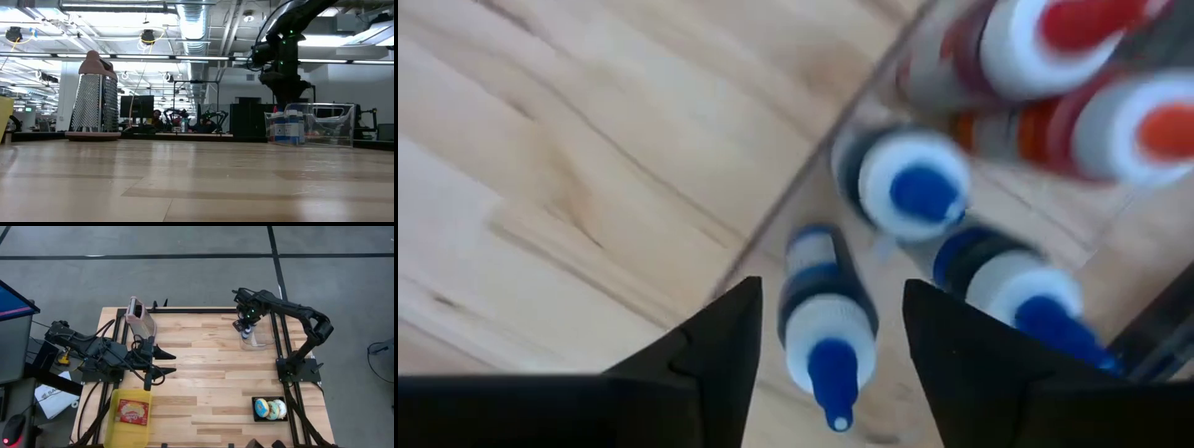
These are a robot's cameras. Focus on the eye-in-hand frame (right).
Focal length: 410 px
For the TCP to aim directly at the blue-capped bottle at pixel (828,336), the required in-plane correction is 0.1 inches left and 0.6 inches down.
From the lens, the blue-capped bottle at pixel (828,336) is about 4.6 inches away.
